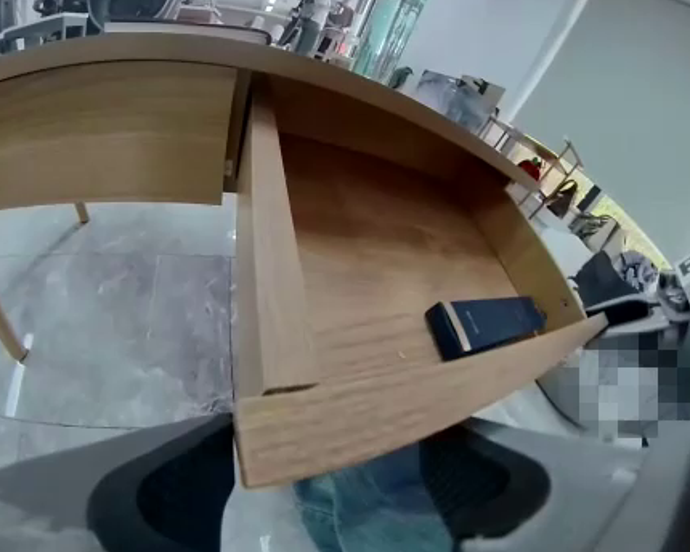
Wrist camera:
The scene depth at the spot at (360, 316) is 159 millimetres.
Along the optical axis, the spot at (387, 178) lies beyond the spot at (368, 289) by 105 millimetres.
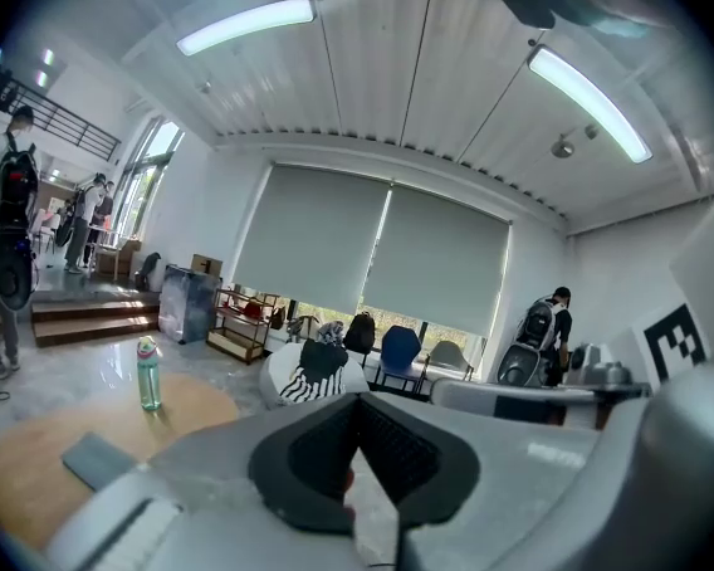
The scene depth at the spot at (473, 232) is 2170 millimetres.
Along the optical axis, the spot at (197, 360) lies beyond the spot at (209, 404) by 863 millimetres.
